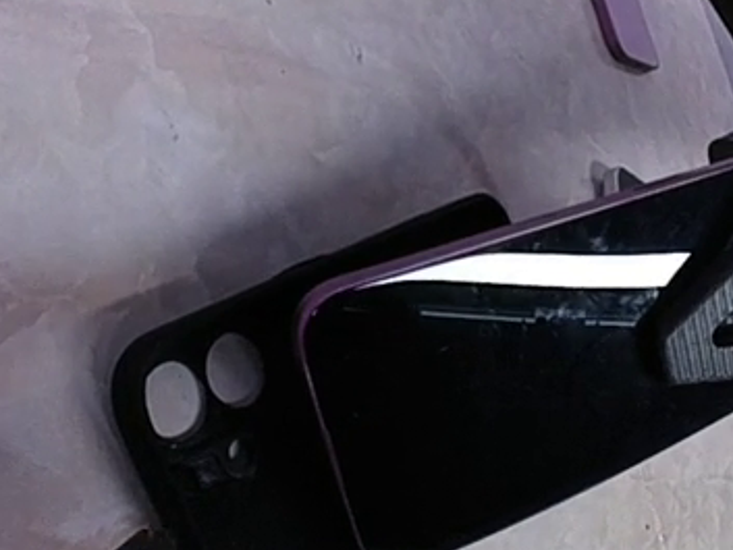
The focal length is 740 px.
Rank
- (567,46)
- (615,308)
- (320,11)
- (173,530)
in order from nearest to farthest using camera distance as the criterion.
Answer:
(173,530) < (615,308) < (320,11) < (567,46)

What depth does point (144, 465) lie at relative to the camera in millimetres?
140

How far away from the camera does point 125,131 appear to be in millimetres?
157

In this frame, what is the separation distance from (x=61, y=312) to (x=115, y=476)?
1.32 inches

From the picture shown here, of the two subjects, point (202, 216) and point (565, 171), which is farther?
point (565, 171)

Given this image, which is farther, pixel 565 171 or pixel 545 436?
pixel 565 171

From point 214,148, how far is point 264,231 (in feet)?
0.078

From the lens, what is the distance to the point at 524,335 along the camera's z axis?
15.6 centimetres

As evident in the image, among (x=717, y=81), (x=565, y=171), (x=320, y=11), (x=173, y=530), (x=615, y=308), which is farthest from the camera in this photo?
(x=717, y=81)

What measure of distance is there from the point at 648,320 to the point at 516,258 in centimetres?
3.9

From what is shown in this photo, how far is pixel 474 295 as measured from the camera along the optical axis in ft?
0.499

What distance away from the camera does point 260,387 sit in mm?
167

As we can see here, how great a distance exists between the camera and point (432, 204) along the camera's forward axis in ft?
0.768

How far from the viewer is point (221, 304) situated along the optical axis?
163mm

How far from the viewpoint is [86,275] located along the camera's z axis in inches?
5.68

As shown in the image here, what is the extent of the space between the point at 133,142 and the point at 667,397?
141 mm

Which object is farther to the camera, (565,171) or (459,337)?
(565,171)

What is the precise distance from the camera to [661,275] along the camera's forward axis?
165 mm

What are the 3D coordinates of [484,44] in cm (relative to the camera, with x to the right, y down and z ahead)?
(4.7, -9.4, 28.5)

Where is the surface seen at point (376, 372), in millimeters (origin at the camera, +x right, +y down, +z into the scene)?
(2, 20, 148)

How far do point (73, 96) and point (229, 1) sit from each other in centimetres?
5.9

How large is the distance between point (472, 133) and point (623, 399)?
12.7 cm

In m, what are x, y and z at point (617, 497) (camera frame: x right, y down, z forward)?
(0.099, 0.092, 0.276)
